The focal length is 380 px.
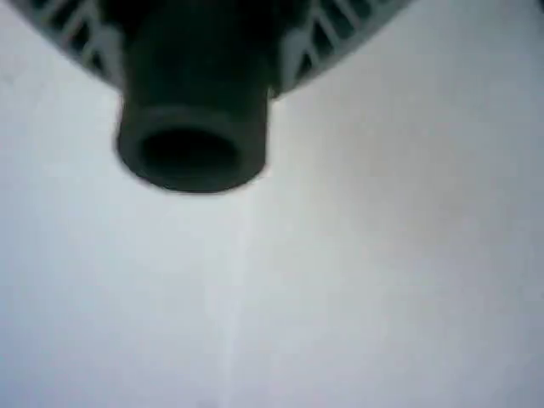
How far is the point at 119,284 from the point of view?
238mm

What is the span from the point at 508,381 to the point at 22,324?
275mm

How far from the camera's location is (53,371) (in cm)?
21.4

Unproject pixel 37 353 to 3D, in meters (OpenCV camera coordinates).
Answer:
(-0.130, 0.088, 0.219)

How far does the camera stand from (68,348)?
22.0 centimetres

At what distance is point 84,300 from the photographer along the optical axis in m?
0.234

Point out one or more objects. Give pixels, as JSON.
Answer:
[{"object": "black sleeve", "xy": [192, 127]}]

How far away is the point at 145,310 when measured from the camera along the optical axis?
0.757 ft

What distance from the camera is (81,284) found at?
238 millimetres

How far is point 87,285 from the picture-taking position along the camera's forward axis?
238 millimetres

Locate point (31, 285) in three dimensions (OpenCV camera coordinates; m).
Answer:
(-0.145, 0.054, 0.238)

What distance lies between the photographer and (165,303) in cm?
23.3
